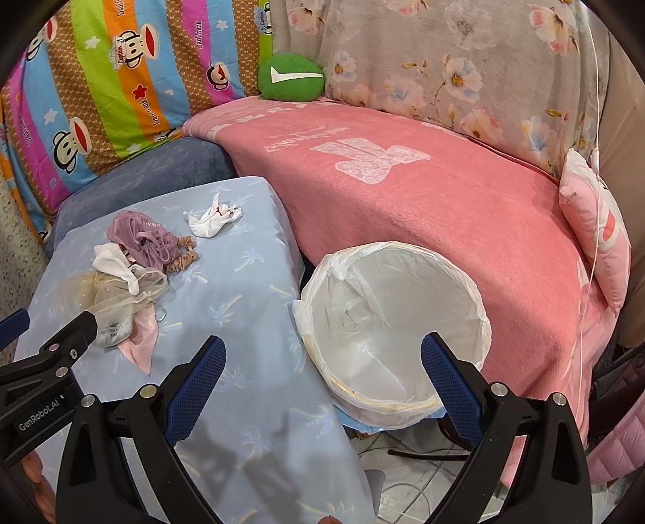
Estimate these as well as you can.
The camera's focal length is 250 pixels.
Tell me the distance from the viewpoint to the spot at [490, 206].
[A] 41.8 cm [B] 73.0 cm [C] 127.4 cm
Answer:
A
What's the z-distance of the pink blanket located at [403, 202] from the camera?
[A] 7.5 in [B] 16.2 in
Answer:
B
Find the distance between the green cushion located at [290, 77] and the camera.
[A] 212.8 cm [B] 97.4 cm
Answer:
B
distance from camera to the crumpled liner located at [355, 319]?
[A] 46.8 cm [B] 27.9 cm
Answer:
A
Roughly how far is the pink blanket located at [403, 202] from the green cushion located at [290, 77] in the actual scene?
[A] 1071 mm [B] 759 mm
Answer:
A
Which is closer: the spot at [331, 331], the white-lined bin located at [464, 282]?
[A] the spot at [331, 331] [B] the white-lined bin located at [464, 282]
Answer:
B
